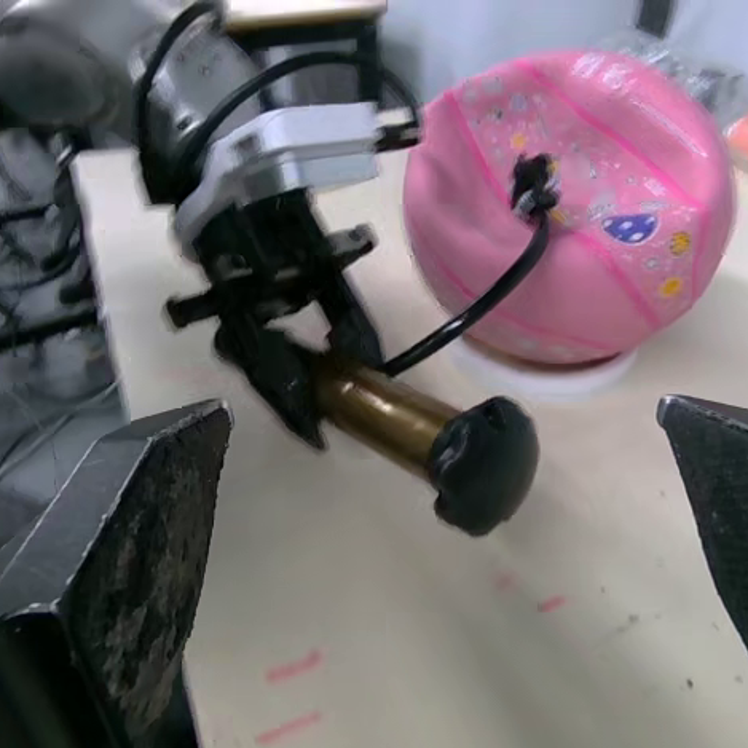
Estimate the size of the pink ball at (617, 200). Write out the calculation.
Physical size: about 15.3 cm
Edge pixels: (408, 230), (733, 184)
Apparent size = sqrt((733 - 408)^2 + (230 - 184)^2) = 328 px
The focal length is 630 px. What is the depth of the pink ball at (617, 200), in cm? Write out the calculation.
Distance from the camera = focal length * physical size / apparent size = 630 * 15.3 / 328 = 29.4 cm
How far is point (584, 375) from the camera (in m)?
0.343
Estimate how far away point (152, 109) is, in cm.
25.8
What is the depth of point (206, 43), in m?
0.262
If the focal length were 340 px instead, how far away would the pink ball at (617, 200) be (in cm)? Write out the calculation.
Distance from the camera = focal length * physical size / apparent size = 340 * 15.3 / 328 = 15.9 cm
